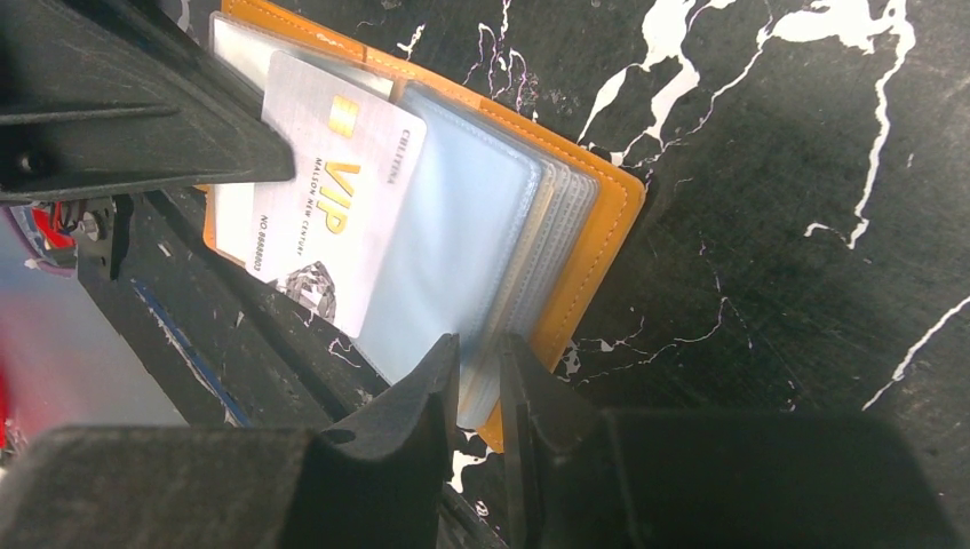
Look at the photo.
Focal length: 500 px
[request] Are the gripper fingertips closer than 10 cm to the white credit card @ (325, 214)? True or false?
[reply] True
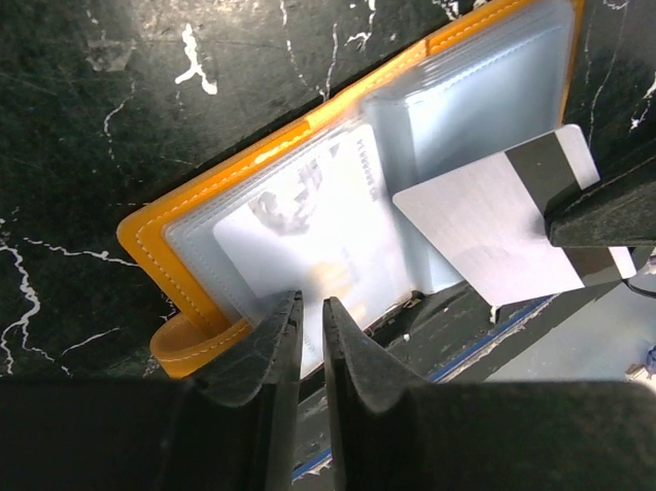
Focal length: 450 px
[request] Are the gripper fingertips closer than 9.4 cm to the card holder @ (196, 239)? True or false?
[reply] True
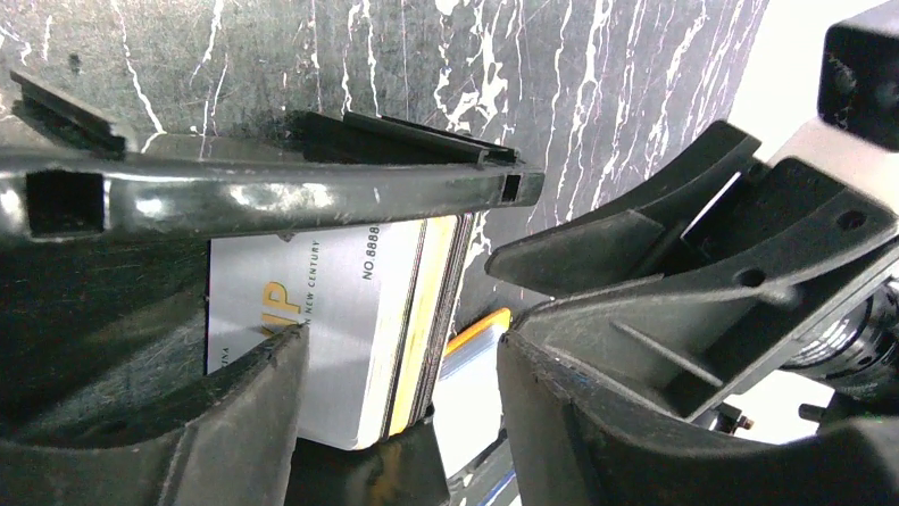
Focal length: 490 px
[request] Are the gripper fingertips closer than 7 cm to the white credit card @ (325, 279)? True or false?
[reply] True
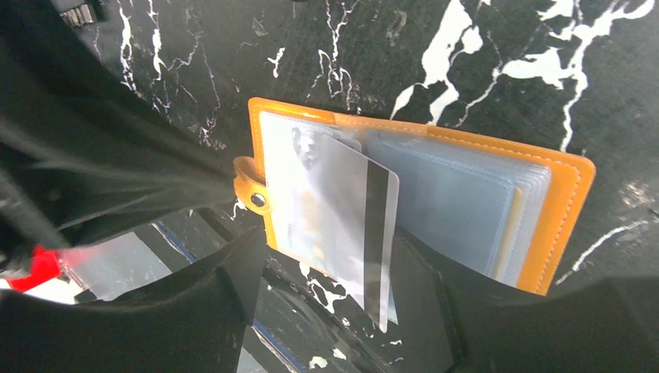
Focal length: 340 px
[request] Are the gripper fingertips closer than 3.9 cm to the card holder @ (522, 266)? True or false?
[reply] False
